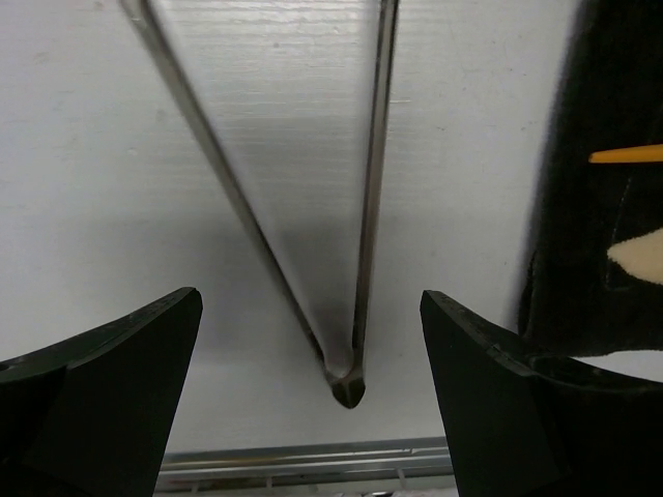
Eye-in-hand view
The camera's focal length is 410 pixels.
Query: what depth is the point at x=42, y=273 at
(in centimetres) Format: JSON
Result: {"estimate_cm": 19.9}
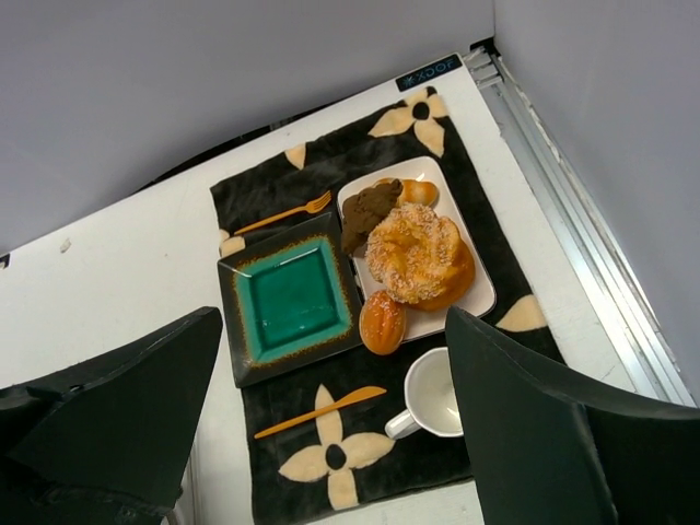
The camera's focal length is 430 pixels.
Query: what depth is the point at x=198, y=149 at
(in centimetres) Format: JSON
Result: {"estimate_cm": 81.6}
